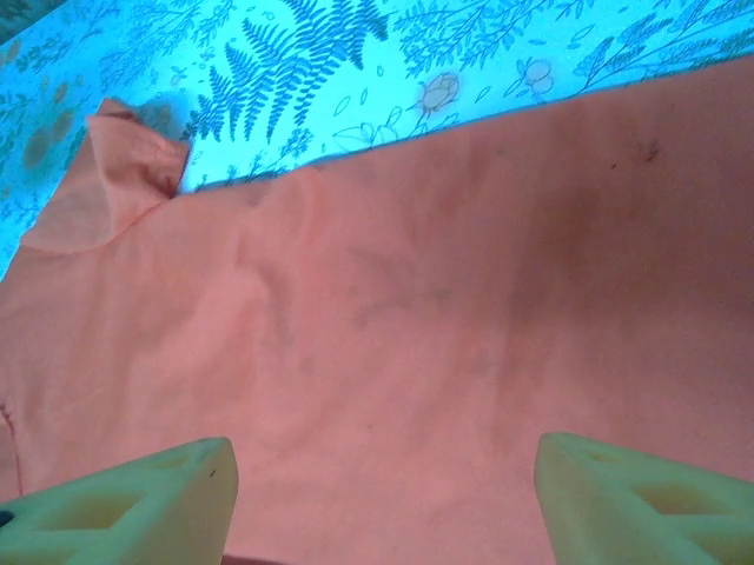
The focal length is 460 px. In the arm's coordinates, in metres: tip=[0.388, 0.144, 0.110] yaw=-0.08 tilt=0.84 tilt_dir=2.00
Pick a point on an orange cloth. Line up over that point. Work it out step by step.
Orange cloth: pixel (383, 317)
Going straight down, the gripper lands at: (504, 434)
Error right in the picture ≈ -0.050 m
Error up in the picture ≈ 0.050 m
Picture right, in the arm's axes = (cos(yaw), sin(yaw)) = (cos(-0.08), sin(-0.08)) = (0.997, -0.080)
Picture up, in the arm's axes = (-sin(yaw), cos(yaw)) = (0.080, 0.997)
Move = error right × picture right + error up × picture up = -0.050 × (0.997, -0.080) + 0.050 × (0.080, 0.997) = (-0.046, 0.054) m
Goal = tip + move = (0.388, 0.144) + (-0.046, 0.054) = (0.342, 0.198) m
Distance to move = √((-0.046)² + 0.054²) = 0.071 m
Lined up before the move (within 0.02 m)? 0.071 ≥ 0.02, so no
